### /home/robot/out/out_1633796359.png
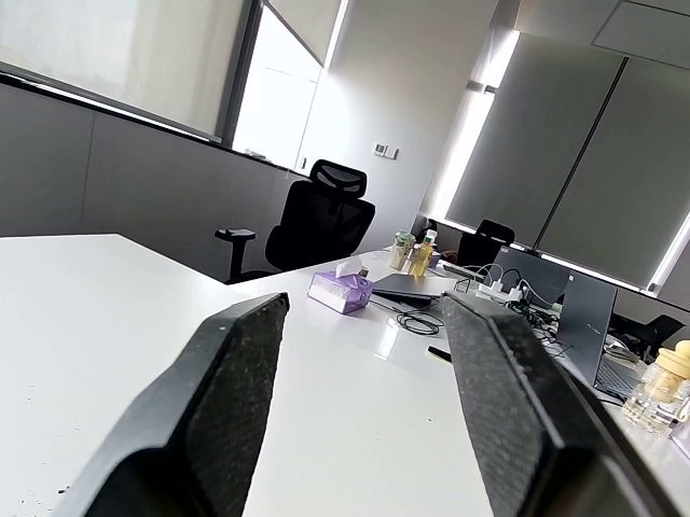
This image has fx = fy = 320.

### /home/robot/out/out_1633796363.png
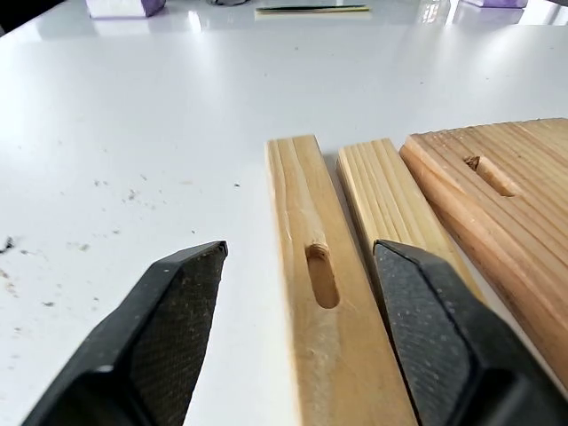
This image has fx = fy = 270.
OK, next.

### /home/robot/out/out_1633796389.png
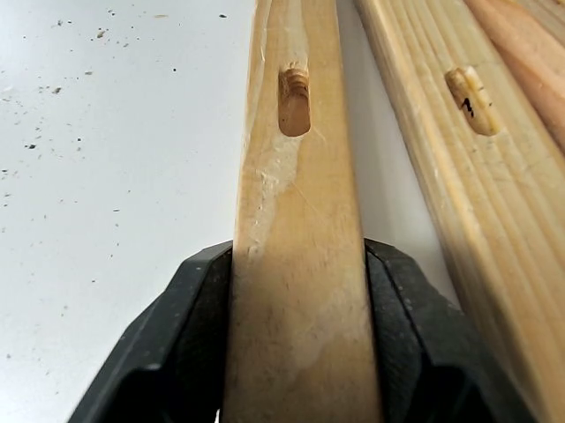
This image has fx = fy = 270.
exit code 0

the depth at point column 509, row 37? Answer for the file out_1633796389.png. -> 11.1 centimeters.
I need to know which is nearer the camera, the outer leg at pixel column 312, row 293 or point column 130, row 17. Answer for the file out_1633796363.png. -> The outer leg at pixel column 312, row 293.
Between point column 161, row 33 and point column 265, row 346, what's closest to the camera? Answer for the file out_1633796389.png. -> Point column 265, row 346.
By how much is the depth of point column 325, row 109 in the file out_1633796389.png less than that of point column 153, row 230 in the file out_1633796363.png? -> 5.1 centimeters.
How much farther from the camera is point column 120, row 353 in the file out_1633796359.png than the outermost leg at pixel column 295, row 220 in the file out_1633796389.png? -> 26.8 centimeters.
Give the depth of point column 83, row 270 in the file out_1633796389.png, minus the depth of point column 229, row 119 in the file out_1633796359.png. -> -162.0 centimeters.
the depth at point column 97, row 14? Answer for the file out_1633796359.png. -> 106.4 centimeters.
